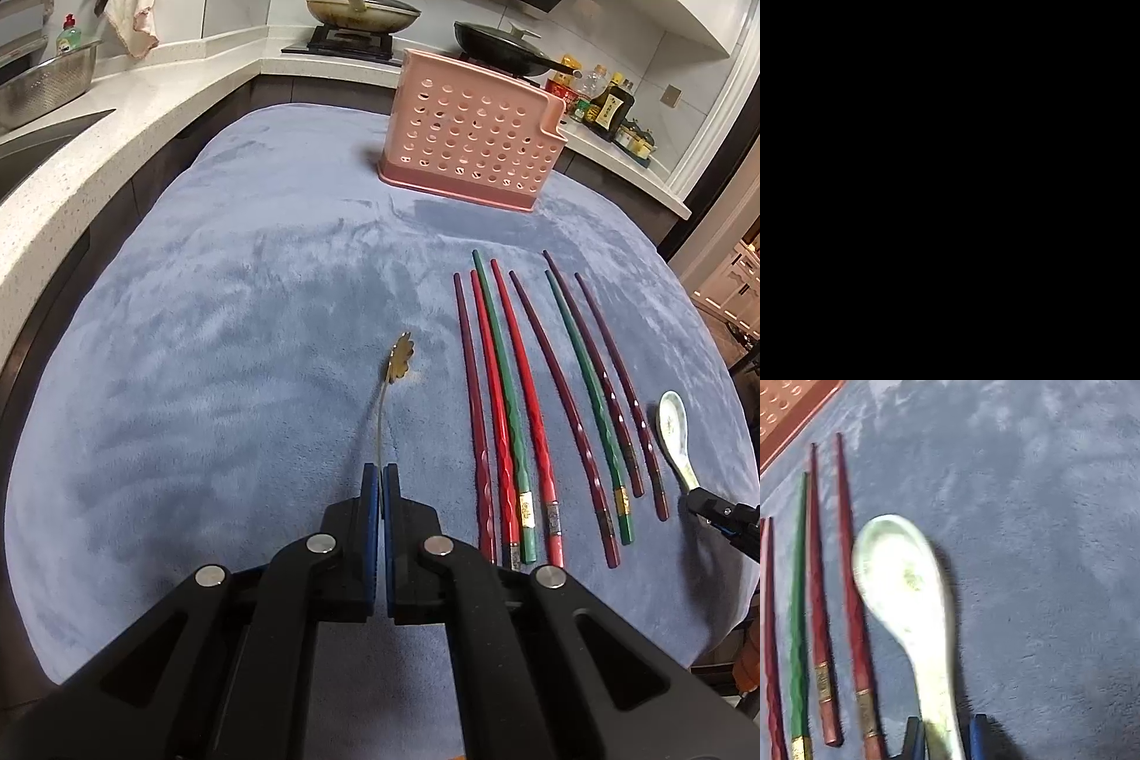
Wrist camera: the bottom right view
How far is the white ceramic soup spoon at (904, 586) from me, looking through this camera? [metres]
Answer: 0.154 m.
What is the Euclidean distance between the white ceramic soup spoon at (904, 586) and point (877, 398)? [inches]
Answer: 6.9 in.
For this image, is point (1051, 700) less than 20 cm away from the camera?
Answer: Yes.
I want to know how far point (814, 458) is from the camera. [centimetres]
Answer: 28.6 cm.
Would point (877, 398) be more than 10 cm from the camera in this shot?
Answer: Yes.
